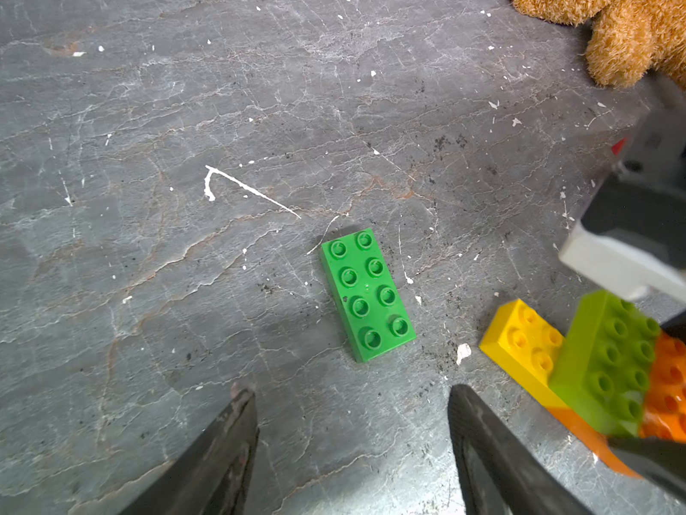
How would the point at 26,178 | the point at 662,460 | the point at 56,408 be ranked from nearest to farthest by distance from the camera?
the point at 662,460 → the point at 56,408 → the point at 26,178

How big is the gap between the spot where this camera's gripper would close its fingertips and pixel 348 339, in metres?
0.07

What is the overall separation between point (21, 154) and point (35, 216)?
0.142 feet

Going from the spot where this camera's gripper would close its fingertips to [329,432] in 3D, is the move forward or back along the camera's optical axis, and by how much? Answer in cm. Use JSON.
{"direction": "forward", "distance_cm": 5.4}

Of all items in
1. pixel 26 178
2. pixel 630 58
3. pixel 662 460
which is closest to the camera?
pixel 662 460

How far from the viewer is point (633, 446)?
126 millimetres

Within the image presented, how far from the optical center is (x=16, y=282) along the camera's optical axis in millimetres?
156

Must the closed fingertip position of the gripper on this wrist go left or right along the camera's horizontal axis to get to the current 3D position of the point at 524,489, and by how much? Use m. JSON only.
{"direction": "right", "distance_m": 0.029}

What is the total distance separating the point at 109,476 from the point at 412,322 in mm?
160

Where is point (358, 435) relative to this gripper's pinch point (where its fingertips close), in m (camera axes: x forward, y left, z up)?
(0.055, -0.004, -0.039)

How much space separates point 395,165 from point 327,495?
0.19 meters

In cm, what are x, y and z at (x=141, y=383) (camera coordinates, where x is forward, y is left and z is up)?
(14.8, 9.8, -5.7)

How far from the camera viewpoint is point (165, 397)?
0.484ft

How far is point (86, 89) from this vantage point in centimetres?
19.9

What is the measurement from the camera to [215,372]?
0.504ft

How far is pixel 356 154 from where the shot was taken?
0.694 ft

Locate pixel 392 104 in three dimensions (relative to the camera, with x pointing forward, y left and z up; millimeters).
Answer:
(233, -42, 120)

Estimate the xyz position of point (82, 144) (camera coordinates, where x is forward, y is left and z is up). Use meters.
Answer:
(0.185, 0.163, 0.066)

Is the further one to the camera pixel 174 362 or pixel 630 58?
pixel 630 58

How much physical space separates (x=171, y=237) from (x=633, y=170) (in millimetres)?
211

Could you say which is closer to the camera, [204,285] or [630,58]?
[204,285]

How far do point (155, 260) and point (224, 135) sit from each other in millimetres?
90

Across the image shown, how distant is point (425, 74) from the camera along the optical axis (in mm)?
251

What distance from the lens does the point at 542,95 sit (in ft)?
0.86

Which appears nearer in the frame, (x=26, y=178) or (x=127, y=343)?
(x=127, y=343)

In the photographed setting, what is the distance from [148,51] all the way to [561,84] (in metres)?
0.37

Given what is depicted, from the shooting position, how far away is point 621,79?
264 mm
